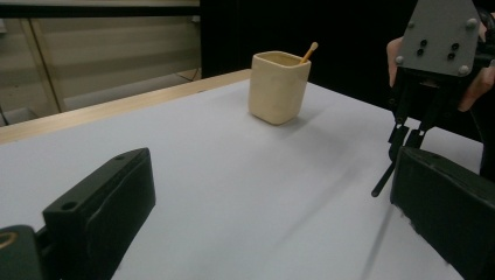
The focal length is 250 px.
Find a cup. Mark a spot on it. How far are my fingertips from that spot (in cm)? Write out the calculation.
Where the fingertips would meet: pixel (270, 154), depth ≈ 11.2 cm
Cup: pixel (279, 72), depth ≈ 40.3 cm
Ahead = object depth - fingertip depth = 40.3 - 11.2 = 29.1 cm
Right of the fingertips ≈ 4.2 cm
Down from the fingertips ≈ -11.3 cm
Straight-line distance = sqrt(ahead^2 + right^2 + down^2) = sqrt(29.1^2 + 4.2^2 + (-11.3)^2) = 31.5 cm
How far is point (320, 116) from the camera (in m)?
0.51
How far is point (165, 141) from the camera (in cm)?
38.0
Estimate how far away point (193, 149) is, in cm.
37.1
